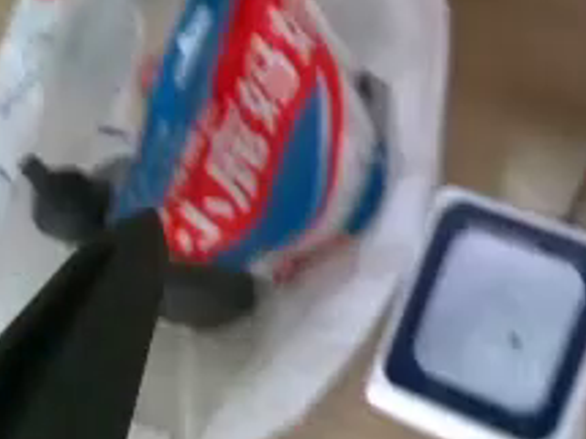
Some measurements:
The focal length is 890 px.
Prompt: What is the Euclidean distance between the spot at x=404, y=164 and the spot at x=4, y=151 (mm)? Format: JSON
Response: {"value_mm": 181}

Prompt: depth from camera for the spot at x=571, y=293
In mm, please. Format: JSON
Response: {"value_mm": 360}

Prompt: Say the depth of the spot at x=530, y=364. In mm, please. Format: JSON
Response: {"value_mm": 357}

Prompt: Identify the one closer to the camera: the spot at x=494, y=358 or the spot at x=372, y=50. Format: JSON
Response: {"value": "spot at x=494, y=358"}

